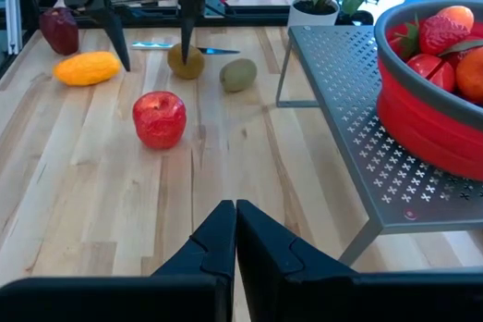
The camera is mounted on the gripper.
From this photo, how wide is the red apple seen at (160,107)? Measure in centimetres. 7.0cm wide.
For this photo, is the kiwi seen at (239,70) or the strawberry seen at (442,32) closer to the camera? The strawberry is closer to the camera.
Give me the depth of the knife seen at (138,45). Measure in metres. The knife seen at (138,45) sits about 0.636m away.
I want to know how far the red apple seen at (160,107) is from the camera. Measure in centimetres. 40.7cm from the camera.
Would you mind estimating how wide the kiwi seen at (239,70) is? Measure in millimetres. Around 69mm, I'd say.
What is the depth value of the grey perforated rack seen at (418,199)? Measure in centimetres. Somewhere near 23.1cm.
